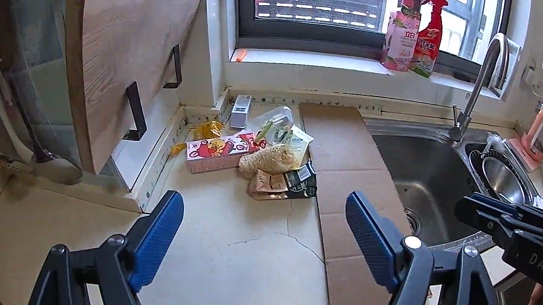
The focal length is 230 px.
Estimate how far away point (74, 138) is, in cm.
25.4
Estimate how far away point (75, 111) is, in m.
0.157
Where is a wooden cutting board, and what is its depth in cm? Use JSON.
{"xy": [131, 9], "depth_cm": 16.8}
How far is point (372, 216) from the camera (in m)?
0.085
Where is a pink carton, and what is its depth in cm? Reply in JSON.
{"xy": [220, 153], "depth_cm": 41.1}
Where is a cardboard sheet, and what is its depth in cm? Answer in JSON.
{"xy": [349, 163], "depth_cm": 43.4}
